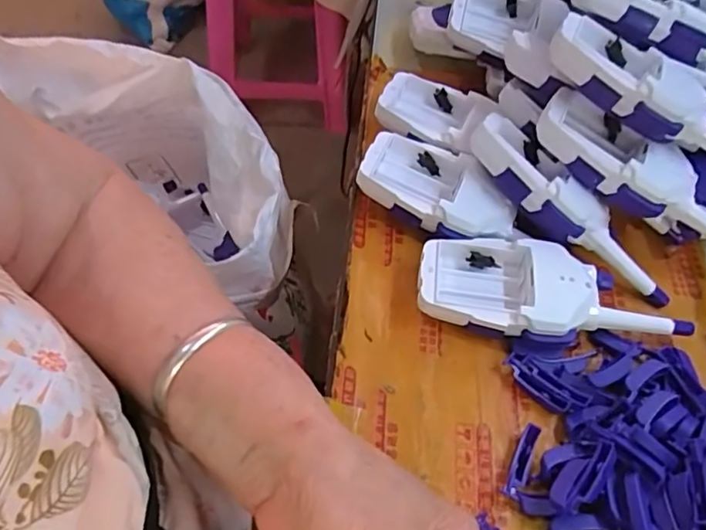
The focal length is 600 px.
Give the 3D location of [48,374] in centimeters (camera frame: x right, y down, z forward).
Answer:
(-10.8, 3.9, 21.6)

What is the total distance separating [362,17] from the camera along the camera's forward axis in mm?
827

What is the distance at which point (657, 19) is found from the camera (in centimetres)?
39.6

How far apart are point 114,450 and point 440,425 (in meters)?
0.17

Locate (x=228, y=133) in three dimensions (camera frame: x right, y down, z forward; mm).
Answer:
(-111, -117, 536)

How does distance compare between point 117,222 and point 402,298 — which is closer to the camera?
point 117,222

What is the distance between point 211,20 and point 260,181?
938 millimetres

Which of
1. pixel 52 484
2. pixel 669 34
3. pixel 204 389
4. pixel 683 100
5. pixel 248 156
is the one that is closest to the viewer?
pixel 52 484

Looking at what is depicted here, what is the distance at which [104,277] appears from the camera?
12.05 inches

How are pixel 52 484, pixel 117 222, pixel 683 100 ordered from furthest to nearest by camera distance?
pixel 683 100
pixel 117 222
pixel 52 484

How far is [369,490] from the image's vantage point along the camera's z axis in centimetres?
23.5

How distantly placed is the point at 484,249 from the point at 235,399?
193 millimetres

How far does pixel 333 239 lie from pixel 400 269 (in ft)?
3.08

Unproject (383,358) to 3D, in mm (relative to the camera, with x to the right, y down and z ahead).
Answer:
(19, 57, 361)

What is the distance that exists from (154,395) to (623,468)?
0.794ft

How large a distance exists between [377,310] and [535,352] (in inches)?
3.96

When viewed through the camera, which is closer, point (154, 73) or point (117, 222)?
point (117, 222)

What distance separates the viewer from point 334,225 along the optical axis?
1.33 metres

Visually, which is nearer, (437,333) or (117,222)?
(117,222)

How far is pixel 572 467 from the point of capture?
0.31 meters

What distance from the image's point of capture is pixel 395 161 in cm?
42.3

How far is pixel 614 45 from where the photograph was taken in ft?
1.29

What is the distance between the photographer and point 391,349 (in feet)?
1.20
